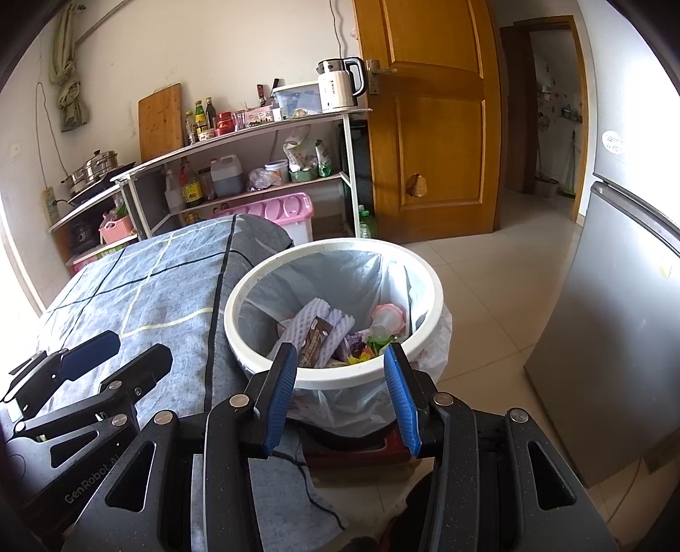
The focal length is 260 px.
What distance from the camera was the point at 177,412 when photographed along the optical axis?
0.17m

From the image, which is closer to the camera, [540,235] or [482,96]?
[482,96]

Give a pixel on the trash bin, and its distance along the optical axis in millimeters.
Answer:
(336, 250), 379 millimeters

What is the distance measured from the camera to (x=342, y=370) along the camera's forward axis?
0.19m

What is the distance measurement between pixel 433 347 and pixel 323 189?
52.86 inches

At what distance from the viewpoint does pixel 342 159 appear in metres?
1.27

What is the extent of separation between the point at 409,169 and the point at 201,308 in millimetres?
1180

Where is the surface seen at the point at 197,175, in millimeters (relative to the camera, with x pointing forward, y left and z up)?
(1166, 751, 594)

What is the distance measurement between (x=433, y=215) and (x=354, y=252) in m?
1.10

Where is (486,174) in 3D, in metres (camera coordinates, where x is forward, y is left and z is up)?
(1.186, -0.827, 0.623)

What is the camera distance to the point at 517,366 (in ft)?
2.25

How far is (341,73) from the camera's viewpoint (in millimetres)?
740

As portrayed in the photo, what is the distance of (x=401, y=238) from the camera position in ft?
4.47

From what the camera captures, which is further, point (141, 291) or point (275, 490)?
point (141, 291)

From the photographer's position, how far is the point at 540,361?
553mm

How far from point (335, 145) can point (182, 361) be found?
1.38m

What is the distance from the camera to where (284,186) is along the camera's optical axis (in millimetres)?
1239

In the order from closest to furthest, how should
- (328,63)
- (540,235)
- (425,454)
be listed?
(425,454) < (328,63) < (540,235)
